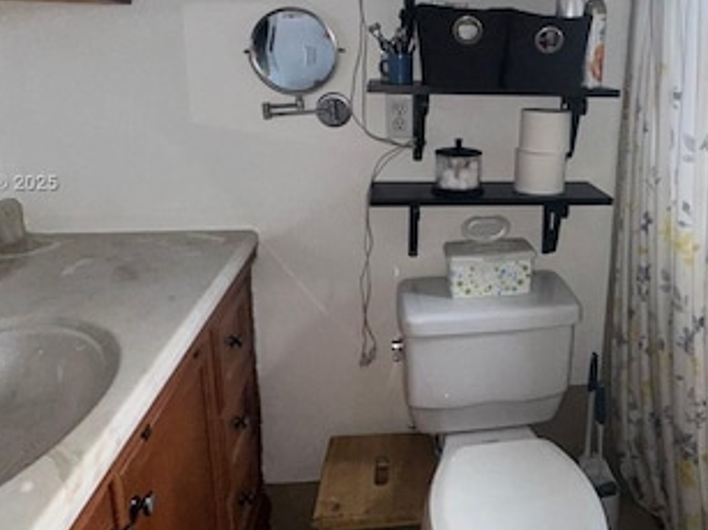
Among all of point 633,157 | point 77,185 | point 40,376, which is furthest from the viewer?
point 77,185

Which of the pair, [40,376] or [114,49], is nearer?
[40,376]

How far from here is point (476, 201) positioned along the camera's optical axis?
1417 mm

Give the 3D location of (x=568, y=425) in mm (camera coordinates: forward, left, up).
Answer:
(1778, -696, -505)

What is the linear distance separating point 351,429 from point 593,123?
45.7 inches

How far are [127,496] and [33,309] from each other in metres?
0.44

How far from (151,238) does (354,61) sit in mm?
680

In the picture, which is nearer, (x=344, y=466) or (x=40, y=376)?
(x=40, y=376)

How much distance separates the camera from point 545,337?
142cm

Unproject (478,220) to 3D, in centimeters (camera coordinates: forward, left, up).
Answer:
(153, -35, 13)

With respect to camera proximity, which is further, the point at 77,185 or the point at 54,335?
the point at 77,185

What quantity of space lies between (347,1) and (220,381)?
3.10ft

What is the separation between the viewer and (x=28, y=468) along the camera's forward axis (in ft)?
2.63

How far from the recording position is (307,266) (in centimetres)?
168

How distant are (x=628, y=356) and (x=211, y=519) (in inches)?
43.8

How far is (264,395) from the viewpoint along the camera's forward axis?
185cm

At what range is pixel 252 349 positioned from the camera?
5.80 feet

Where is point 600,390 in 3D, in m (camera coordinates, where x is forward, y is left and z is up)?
(1.62, -0.74, -0.37)

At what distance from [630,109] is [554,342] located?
2.19ft

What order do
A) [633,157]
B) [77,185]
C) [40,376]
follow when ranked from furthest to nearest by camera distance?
[77,185]
[633,157]
[40,376]

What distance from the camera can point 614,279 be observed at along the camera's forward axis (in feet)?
5.26

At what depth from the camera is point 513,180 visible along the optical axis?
1536 millimetres

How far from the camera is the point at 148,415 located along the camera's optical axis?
103cm
